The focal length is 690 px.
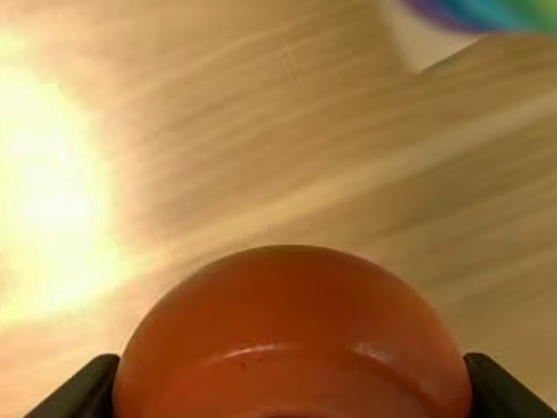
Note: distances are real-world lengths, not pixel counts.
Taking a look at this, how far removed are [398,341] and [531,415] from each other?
16 mm

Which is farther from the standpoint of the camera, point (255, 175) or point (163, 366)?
point (255, 175)

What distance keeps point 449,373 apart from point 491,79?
24.0cm

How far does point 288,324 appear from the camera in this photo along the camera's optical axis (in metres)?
0.07

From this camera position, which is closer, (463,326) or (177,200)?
(177,200)

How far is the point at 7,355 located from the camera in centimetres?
30.9

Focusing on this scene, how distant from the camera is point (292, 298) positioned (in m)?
0.07

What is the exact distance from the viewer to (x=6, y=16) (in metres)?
0.25

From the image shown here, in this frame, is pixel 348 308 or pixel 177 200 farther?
pixel 177 200

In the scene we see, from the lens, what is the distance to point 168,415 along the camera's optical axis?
0.241 feet

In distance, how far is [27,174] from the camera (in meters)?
0.28

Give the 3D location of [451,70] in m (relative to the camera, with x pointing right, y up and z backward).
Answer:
(0.074, 0.059, -0.287)

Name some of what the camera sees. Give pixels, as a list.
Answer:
- orange ring (294,327)

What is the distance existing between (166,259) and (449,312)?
0.14m

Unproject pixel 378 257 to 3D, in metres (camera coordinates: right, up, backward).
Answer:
(0.046, -0.022, -0.319)

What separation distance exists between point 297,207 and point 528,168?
0.11 metres

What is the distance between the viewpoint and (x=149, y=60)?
264 mm

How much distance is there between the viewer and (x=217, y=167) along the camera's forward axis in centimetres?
28.8
